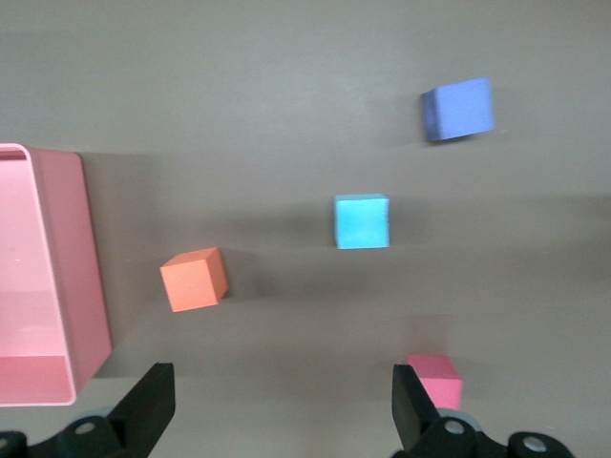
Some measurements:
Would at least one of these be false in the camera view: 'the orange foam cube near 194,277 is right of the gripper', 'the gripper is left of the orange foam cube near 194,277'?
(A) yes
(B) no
A
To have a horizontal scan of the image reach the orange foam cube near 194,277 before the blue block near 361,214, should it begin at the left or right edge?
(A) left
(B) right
A
